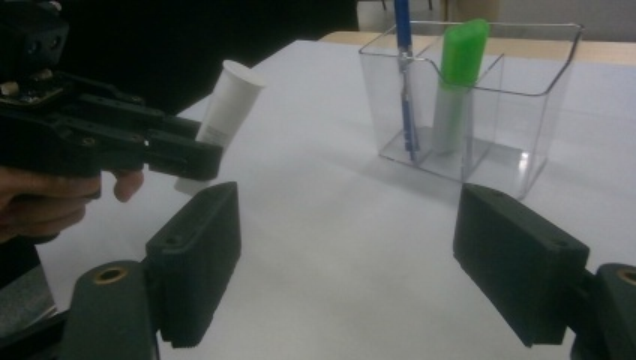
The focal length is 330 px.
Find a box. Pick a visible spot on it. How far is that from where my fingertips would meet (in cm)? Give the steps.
Where the fingertips would meet: pixel (343, 199), depth ≈ 11.2 cm
Box: pixel (501, 111), depth ≈ 19.6 cm
Forward = object depth - fingertip depth = 19.6 - 11.2 = 8.4 cm
Right of the fingertips ≈ 10.2 cm
Down from the fingertips ≈ -4.8 cm
Distance = √(forward² + right² + down²) = √(8.4² + 10.2² + (-4.8)²) = 14.1 cm
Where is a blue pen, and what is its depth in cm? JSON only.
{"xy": [402, 21], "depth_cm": 25.9}
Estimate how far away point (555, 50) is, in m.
0.206
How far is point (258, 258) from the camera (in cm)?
25.6
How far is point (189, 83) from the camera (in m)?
0.957
